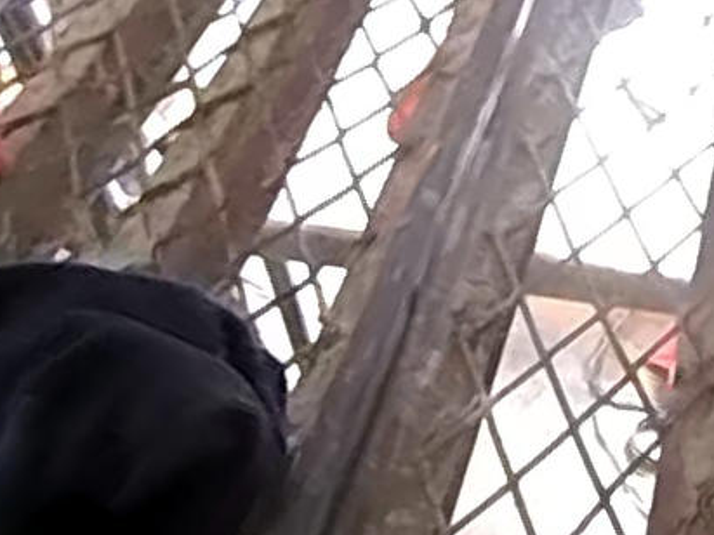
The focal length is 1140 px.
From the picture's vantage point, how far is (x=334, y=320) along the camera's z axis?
0.413 m

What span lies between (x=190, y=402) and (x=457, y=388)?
0.098 m

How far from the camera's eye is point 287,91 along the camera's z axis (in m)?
0.513

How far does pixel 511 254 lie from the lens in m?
0.432

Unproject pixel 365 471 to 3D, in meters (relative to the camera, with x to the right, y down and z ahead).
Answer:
(0.004, 0.065, 0.371)

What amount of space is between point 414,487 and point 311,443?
0.035 m

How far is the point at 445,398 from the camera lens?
1.280 ft

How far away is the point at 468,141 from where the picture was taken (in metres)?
0.459

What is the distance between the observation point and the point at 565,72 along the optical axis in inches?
19.56

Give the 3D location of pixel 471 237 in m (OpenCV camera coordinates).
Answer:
(0.043, -0.011, 0.430)

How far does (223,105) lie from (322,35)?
66 millimetres

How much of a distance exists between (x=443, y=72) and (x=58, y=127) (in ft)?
0.519

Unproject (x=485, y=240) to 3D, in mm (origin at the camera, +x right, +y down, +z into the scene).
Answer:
(49, -10, 431)

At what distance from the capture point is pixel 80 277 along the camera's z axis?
0.368 meters

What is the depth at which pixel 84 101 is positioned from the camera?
1.722 feet

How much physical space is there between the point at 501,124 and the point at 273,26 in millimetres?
122

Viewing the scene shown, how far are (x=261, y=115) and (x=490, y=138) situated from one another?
0.100 metres

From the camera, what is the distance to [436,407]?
38.8 centimetres
